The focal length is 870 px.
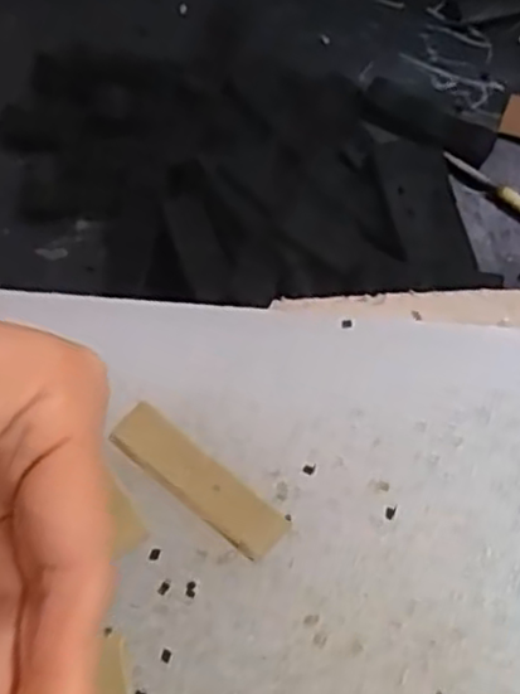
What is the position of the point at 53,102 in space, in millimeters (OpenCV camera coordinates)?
(-85, -100, 373)

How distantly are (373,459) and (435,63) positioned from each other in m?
0.21

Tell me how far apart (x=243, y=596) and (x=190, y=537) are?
2.3 centimetres

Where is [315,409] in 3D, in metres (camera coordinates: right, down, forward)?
(0.018, 0.020, 0.274)

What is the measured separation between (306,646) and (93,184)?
208 millimetres

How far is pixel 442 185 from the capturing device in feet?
1.17

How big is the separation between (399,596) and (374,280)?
0.12 meters

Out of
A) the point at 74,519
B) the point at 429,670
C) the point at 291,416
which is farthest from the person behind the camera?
the point at 291,416

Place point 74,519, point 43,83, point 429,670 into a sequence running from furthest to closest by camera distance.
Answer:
point 43,83
point 429,670
point 74,519

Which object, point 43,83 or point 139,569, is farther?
point 43,83

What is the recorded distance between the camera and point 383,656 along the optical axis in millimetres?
240

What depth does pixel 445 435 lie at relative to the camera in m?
0.27

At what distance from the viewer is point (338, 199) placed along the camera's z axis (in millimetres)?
351

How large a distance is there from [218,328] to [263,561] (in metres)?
0.08

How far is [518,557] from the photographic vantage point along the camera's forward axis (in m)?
0.25

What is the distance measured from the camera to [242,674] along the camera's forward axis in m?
0.24

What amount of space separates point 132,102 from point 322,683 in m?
0.24

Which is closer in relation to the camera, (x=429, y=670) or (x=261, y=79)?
(x=429, y=670)

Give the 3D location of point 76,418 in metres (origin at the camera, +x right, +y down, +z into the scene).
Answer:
(-0.035, 0.014, 0.167)

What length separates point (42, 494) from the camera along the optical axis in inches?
6.40

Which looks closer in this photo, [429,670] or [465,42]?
[429,670]

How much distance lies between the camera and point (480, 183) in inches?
14.26

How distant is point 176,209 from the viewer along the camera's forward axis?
34.2 cm
